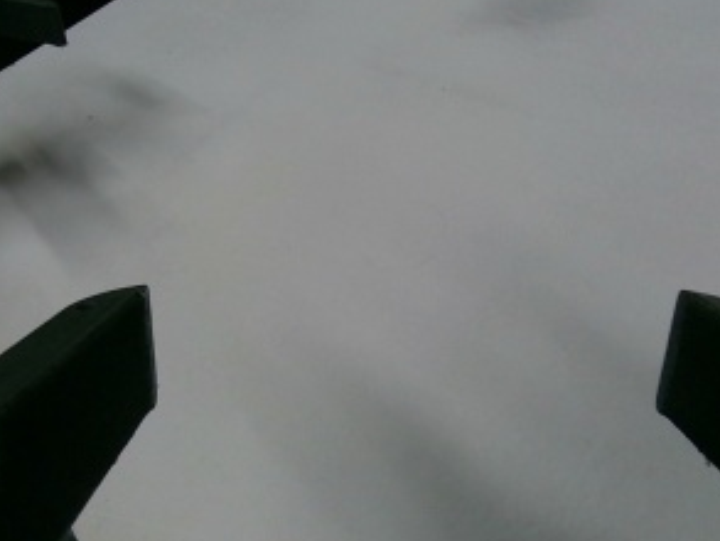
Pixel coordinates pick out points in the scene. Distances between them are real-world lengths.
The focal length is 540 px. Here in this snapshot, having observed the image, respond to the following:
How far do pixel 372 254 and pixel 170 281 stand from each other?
0.103 meters

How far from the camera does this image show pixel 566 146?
0.766 ft

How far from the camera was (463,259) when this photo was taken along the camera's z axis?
8.49 inches

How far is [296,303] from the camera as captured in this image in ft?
0.749

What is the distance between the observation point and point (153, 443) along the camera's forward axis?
20.9 centimetres

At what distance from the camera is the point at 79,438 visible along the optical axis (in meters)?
0.072

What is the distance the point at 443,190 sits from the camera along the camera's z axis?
0.787 feet

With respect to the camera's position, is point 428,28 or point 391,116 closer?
point 391,116

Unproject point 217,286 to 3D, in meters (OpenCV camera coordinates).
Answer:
(-0.067, 0.007, 0.248)

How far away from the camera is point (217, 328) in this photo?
233 millimetres

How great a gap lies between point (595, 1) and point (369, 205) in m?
0.172

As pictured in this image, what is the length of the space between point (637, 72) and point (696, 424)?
21.1 centimetres

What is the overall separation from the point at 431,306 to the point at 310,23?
0.825ft

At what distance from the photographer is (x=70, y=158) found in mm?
358

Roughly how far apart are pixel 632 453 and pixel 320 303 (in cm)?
12.4

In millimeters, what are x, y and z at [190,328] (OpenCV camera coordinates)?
(-76, 26, 238)

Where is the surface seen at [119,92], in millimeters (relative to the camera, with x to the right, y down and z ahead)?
(-181, -134, 394)

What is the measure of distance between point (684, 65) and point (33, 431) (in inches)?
11.02

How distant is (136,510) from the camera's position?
19.5cm

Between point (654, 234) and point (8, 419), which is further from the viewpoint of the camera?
point (654, 234)

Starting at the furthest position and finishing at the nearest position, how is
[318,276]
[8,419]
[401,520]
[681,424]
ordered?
[318,276]
[401,520]
[681,424]
[8,419]

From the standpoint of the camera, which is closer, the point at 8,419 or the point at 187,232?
the point at 8,419

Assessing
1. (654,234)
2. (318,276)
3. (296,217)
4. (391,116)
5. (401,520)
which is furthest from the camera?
(391,116)
